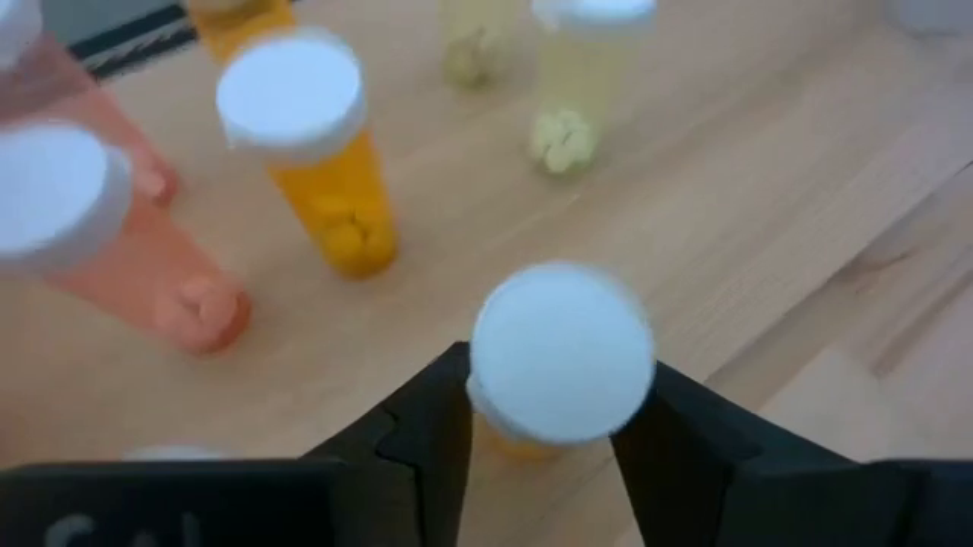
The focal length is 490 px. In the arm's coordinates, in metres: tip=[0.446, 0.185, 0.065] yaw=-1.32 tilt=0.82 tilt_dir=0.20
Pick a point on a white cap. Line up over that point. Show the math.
White cap: pixel (563, 347)
Where the gripper would land: (536, 364)
Offset right in the picture ≈ -0.001 m
Offset up in the picture ≈ -0.008 m (measured parallel to the ground, though from here the point appears above the landing spot)
Picture right, in the arm's axes = (cos(yaw), sin(yaw)) = (cos(-1.32), sin(-1.32)) = (0.248, -0.969)
Picture up, in the arm's axes = (-sin(yaw), cos(yaw)) = (0.969, 0.248)
Move = offset right * picture right + offset up * picture up = -0.001 * (0.248, -0.969) + (-0.008) * (0.969, 0.248) = (-0.008, -0.001) m
Goal = tip + move = (0.446, 0.185) + (-0.008, -0.001) = (0.438, 0.184) m
Distance to move = sqrt((-0.008)^2 + (-0.001)^2) = 0.008 m
Lined up before the move (within 0.02 m)? 0.008 < 0.02, so yes
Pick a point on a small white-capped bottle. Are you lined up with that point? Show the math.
Small white-capped bottle: pixel (593, 29)
Where the gripper would land: (536, 364)
Offset right in the picture ≈ 0.009 m
Offset up in the picture ≈ 0.060 m
Picture right, in the arm's axes = (cos(yaw), sin(yaw)) = (cos(-1.32), sin(-1.32)) = (0.248, -0.969)
Picture up, in the arm's axes = (-sin(yaw), cos(yaw)) = (0.969, 0.248)
Move = offset right * picture right + offset up * picture up = 0.009 * (0.248, -0.969) + 0.060 * (0.969, 0.248) = (0.060, 0.006) m
Goal = tip + move = (0.446, 0.185) + (0.060, 0.006) = (0.506, 0.191) m
Distance to move = sqrt(0.060^2 + 0.006^2) = 0.060 m
Lined up (within 0.02 m)? 0.060 >= 0.02, so no
